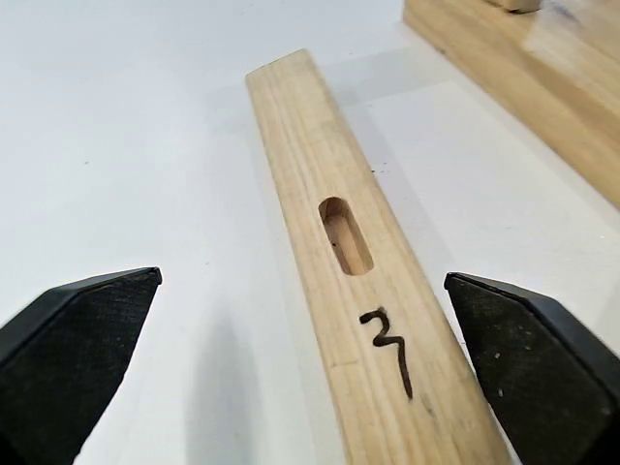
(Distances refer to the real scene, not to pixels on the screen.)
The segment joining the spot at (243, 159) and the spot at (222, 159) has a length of 0.013 meters.
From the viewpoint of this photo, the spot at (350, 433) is 0.079 meters away.
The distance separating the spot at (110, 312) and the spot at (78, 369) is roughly 0.014 meters.
